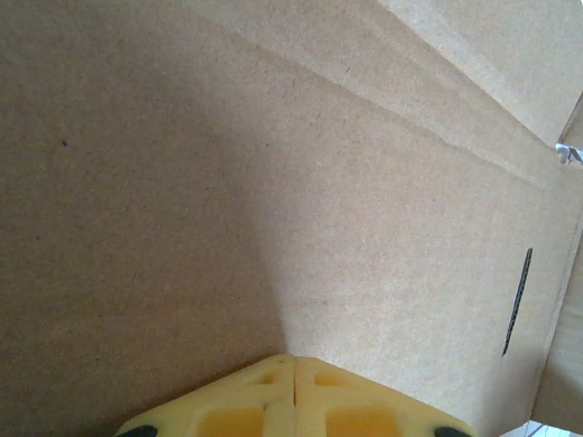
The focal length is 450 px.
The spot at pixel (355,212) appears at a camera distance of 108 millimeters.
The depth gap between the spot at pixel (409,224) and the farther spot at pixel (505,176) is 51 millimeters.
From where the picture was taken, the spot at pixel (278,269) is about 92 millimeters away.
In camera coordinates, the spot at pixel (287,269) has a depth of 94 millimeters.
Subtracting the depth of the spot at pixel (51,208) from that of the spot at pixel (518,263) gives 166 millimeters.
